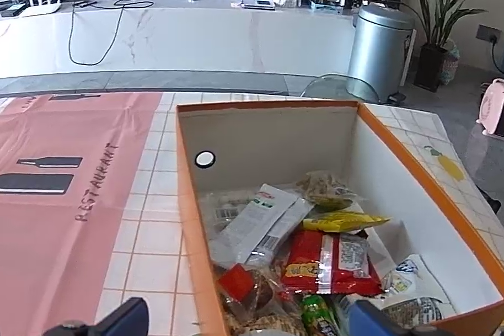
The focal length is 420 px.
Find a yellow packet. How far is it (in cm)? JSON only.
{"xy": [334, 220], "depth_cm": 40.3}
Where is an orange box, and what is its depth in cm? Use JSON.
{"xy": [276, 140], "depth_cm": 47.5}
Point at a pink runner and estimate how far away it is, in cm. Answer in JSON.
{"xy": [43, 230], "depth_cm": 42.7}
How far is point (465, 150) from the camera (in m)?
1.521
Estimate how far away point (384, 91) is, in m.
1.750
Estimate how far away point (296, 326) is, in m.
0.311
